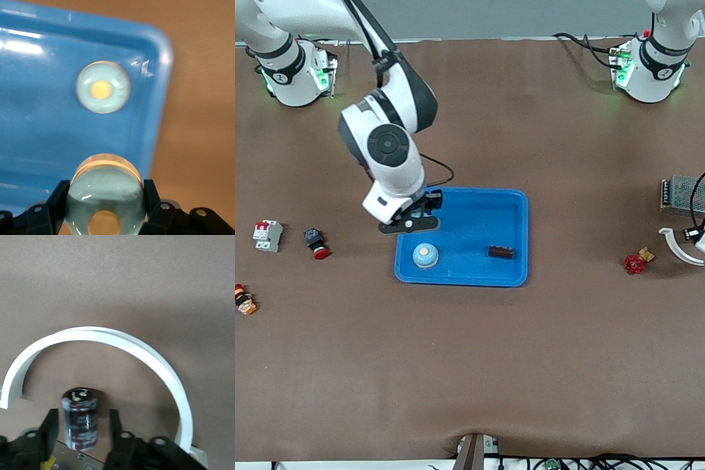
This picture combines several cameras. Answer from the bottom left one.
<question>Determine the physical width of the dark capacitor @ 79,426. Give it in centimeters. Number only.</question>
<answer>2.7</answer>
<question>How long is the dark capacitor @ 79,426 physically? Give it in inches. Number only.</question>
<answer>2.0</answer>
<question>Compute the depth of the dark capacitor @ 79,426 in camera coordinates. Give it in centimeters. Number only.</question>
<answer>14.9</answer>
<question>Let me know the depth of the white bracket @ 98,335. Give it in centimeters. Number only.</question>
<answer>13.0</answer>
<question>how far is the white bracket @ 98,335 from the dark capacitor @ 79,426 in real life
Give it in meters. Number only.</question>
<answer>0.073</answer>
